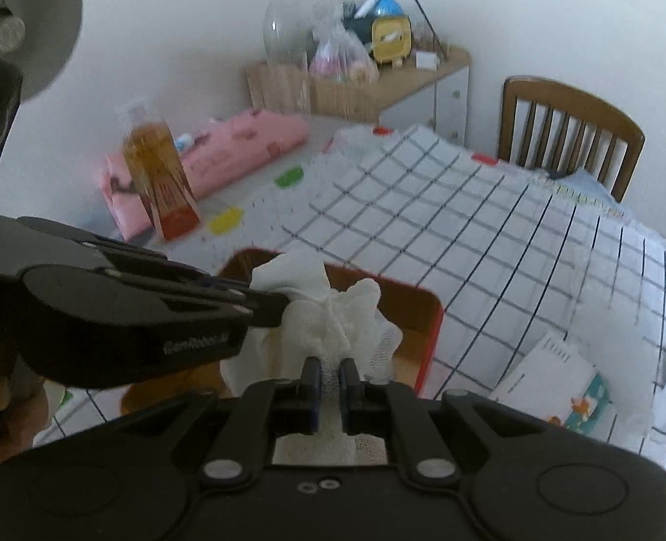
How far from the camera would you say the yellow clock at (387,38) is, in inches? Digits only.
31.6
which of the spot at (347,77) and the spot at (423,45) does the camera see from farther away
spot at (423,45)
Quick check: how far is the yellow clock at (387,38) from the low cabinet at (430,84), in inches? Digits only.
7.4
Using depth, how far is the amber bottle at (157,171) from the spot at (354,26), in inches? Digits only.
27.4
